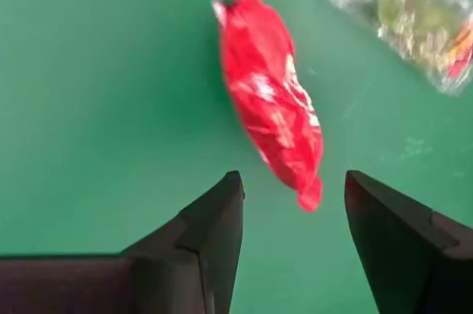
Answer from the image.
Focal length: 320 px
- Please give the three-axis offset from the jaws to the red wrapped candy @ (267, 93). No need to be exact. Say it as you would aloud.
- Left by one centimetre, up by three centimetres, forward by two centimetres.
